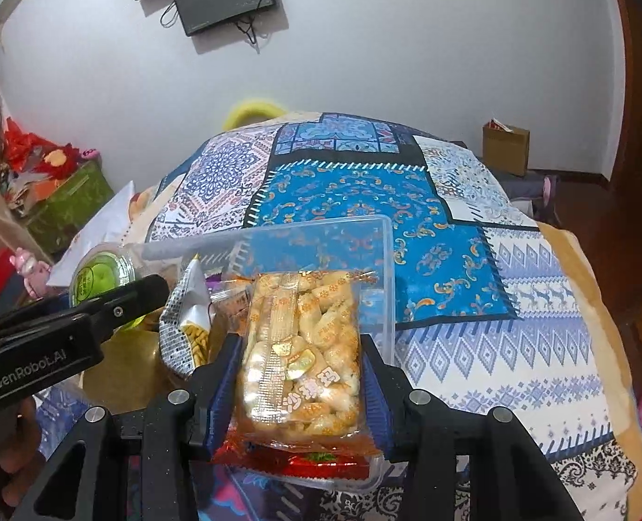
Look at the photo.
what is distance between the green storage box at <65, 206> and point <111, 186>
40.8 cm
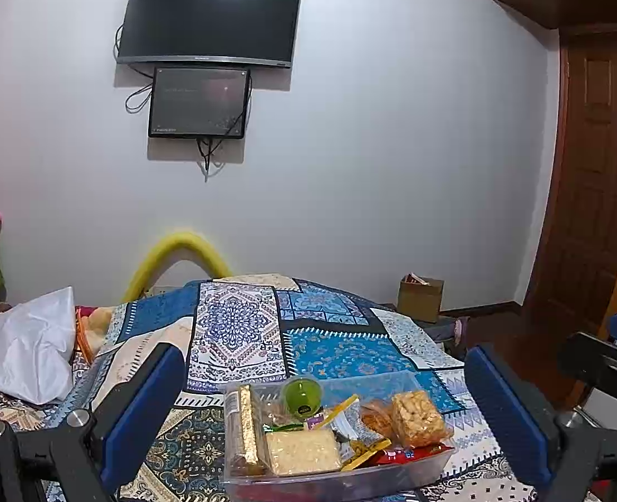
what is distance between the pale cracker pack at <303, 453> and the gold-wrapped pack at <244, 429>
6.5 cm
